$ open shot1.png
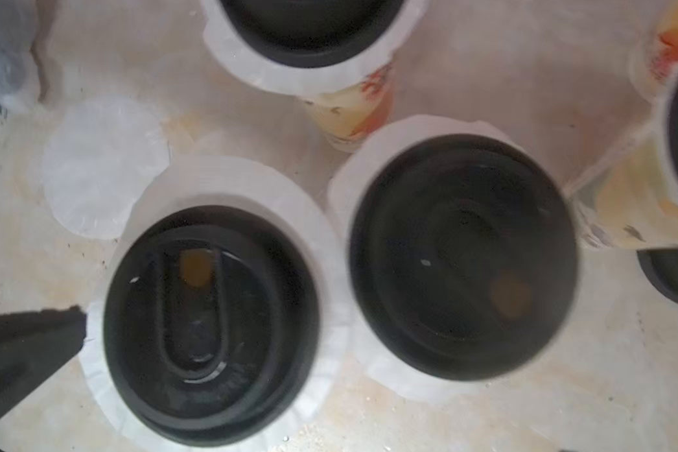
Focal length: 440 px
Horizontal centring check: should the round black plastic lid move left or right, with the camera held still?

right

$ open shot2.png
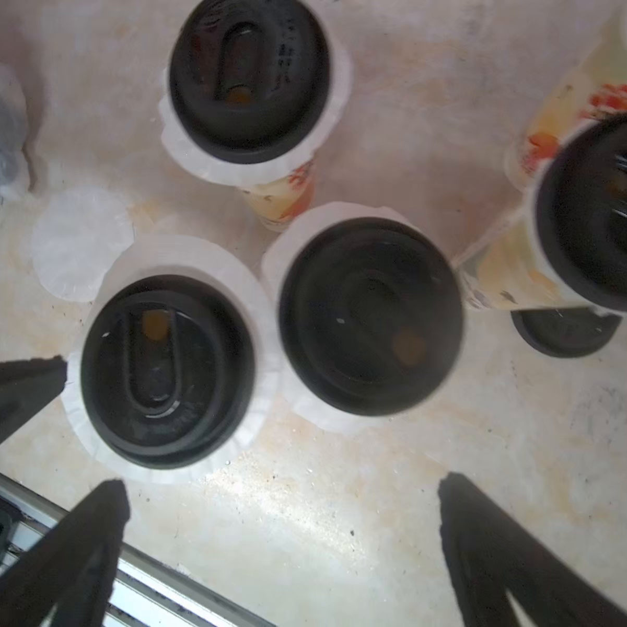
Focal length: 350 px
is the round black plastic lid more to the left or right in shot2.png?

left

